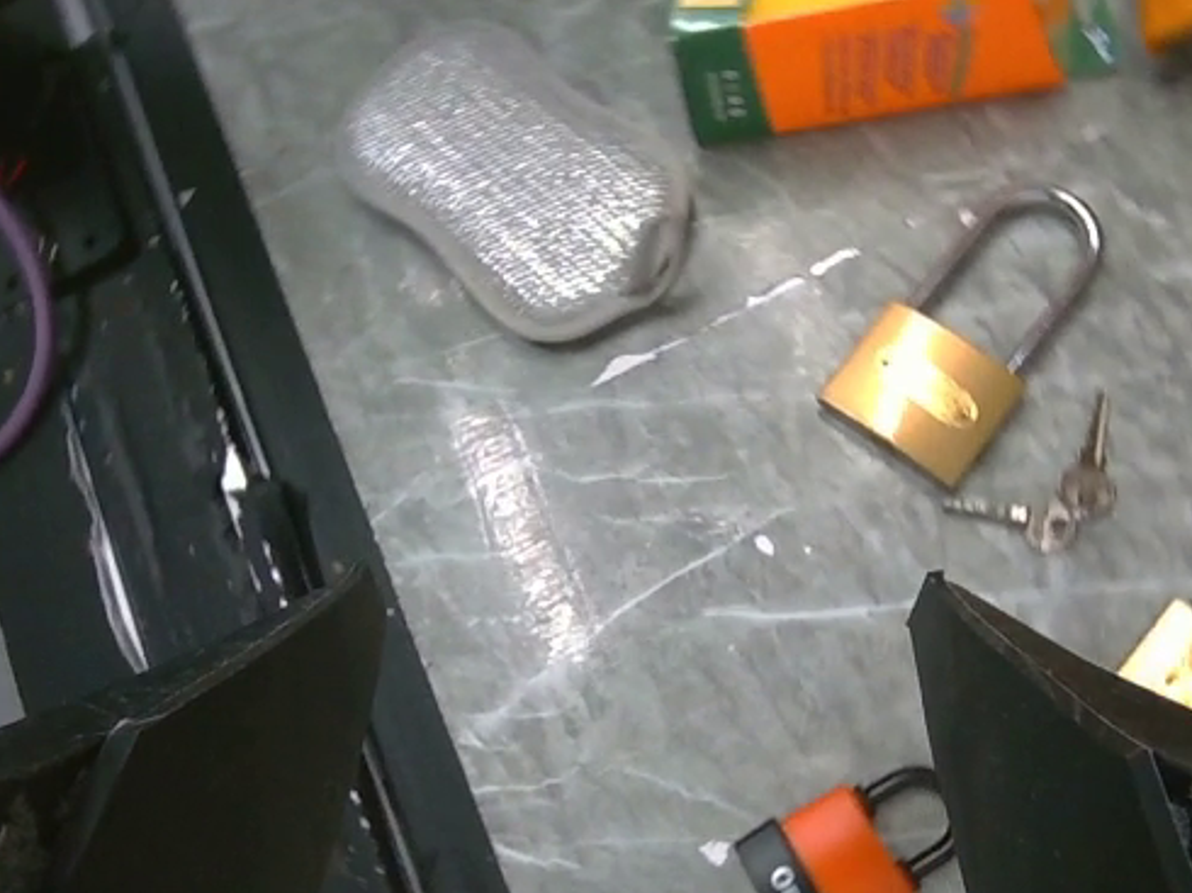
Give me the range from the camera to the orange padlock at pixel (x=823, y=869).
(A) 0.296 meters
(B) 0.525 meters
A
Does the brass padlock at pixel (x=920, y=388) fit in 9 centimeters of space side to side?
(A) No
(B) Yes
B
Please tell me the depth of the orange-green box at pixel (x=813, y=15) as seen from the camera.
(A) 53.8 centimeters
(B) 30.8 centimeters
B
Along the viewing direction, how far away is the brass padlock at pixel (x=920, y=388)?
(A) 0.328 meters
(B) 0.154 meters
A
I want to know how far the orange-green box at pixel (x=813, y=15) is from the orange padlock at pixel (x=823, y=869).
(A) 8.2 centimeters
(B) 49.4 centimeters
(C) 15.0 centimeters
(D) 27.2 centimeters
D
